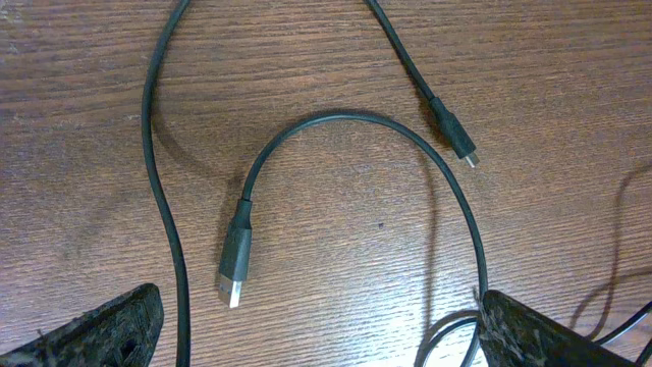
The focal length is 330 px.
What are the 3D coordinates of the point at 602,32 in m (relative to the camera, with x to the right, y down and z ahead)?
(0.174, -0.094, 0.204)

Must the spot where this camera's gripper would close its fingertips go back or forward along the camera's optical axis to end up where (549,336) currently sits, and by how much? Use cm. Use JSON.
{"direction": "back", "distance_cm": 2.8}

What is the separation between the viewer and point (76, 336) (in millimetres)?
63

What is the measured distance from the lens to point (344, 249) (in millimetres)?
175

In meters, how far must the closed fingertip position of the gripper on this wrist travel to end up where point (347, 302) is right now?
0.09

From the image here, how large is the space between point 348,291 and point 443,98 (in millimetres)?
118

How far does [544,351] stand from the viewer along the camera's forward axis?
68 mm

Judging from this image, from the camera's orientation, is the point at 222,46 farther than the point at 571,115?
No

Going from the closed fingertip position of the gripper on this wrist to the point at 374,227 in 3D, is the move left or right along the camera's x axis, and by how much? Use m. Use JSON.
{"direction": "right", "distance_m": 0.028}

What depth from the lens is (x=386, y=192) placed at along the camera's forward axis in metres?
0.18

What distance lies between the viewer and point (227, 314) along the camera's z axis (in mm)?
165

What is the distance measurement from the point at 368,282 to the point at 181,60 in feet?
0.48

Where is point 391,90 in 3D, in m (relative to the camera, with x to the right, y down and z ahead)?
(0.037, -0.050, 0.180)

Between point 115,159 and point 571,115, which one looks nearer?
point 115,159

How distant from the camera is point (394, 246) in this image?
18.0 centimetres

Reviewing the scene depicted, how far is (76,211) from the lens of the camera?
0.15m

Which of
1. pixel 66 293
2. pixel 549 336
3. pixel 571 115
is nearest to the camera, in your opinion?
pixel 549 336

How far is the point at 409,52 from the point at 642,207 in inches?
7.16

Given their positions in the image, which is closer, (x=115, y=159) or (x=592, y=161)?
(x=115, y=159)

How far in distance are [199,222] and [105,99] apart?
0.07 m

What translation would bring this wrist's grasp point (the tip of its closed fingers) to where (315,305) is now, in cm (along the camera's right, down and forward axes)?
(-0.4, 2.9, 7.8)

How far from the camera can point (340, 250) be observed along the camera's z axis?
17.5 centimetres

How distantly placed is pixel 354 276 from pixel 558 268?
129 millimetres

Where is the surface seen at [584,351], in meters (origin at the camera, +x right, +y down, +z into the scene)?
(0.048, 0.031, 0.060)

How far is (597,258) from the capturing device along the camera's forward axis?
204mm

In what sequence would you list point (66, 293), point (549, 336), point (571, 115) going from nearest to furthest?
point (549, 336), point (66, 293), point (571, 115)

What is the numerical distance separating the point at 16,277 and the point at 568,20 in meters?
0.33
